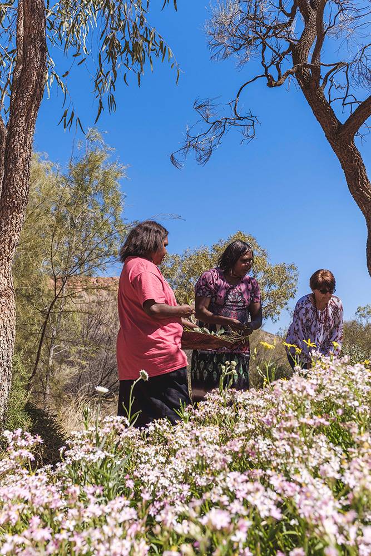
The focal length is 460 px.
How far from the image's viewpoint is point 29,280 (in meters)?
7.23

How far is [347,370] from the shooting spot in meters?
1.60

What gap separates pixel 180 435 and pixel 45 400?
593 centimetres

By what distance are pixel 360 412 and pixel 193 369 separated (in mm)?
2268

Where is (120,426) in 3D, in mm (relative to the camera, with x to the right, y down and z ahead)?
(-220, 507, 1561)

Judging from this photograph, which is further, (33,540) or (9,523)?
(9,523)

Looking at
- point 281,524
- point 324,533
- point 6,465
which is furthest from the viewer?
point 6,465

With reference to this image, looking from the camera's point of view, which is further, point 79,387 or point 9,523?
point 79,387

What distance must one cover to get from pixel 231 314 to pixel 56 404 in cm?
417

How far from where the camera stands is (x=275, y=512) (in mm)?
881

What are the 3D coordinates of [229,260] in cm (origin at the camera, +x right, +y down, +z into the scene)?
(35, -14, 366)

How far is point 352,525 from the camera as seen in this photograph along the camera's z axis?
0.81 metres

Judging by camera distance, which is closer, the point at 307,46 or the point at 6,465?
the point at 6,465

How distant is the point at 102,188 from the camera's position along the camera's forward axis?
7.99 meters

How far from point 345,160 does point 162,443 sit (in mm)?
5896

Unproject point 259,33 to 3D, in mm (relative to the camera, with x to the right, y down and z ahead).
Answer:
(1205, -3982, 7457)

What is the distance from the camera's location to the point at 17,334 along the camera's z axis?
7156 millimetres

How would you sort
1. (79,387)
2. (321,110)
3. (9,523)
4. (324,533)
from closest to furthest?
(324,533) → (9,523) → (321,110) → (79,387)

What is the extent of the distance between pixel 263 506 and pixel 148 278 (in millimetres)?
1880

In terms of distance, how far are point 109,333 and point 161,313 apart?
7200 millimetres

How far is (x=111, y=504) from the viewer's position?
1036 mm

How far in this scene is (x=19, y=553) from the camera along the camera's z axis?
0.99 meters

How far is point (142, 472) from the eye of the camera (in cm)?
133
